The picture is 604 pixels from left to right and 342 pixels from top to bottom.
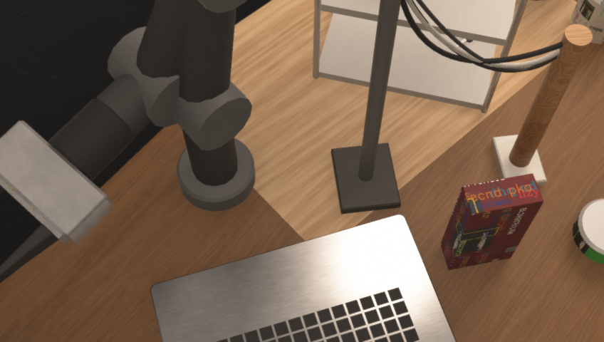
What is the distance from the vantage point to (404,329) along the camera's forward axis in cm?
99.2

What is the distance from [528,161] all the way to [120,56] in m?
0.56

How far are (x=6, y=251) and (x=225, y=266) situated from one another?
2.343 feet

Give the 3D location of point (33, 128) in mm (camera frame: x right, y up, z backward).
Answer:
(-477, 75, -1408)

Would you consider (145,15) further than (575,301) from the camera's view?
Yes

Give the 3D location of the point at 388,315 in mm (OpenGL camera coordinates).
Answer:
(109, -182, -1000)

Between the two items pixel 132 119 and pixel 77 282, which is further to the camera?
pixel 77 282

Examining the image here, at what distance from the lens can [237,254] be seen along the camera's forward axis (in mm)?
1055

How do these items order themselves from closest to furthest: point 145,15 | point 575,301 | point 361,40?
point 575,301
point 361,40
point 145,15

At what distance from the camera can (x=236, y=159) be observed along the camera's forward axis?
41.41 inches

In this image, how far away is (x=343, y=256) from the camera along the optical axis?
1041 millimetres

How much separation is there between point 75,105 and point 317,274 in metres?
0.67

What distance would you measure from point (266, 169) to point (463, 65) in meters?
0.34

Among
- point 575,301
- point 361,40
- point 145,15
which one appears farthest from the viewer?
point 145,15

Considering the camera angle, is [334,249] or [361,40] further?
[361,40]

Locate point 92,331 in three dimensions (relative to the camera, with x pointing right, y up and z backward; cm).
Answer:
(-26.5, -20.4, -100.4)

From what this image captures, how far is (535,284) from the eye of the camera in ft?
3.39

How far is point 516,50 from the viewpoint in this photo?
3.997ft

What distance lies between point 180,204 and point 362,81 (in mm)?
326

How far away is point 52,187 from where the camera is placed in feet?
2.82

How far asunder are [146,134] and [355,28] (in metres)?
0.68

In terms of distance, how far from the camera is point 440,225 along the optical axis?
1.07 metres

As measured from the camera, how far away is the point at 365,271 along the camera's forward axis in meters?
1.03
